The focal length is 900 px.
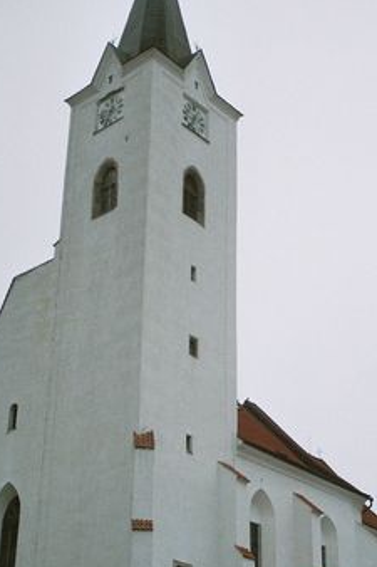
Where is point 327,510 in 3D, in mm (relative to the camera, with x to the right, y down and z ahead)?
(5230, 8512, 33409)

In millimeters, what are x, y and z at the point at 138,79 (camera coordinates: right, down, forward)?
(-1808, -7266, 33196)

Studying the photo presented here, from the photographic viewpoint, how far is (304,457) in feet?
118

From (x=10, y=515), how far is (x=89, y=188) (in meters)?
11.7

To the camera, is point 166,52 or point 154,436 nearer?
point 154,436

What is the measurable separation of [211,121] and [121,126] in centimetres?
396

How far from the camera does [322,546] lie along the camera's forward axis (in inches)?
1302

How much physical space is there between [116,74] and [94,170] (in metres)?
4.11

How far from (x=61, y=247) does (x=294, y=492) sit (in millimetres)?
11978

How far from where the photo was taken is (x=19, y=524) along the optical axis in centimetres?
2737

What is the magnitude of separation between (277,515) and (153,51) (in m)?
17.0

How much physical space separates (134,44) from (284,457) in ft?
54.1

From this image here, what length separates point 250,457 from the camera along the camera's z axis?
30.3m

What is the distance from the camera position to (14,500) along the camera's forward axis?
28.4 meters

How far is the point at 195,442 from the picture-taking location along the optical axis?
1080 inches

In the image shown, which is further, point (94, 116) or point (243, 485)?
point (94, 116)

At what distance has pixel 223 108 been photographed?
35.7 metres

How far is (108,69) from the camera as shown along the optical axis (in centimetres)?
3494

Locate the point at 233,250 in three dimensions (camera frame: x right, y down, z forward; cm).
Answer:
(163, -116, 3275)

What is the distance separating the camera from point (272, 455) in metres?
31.0
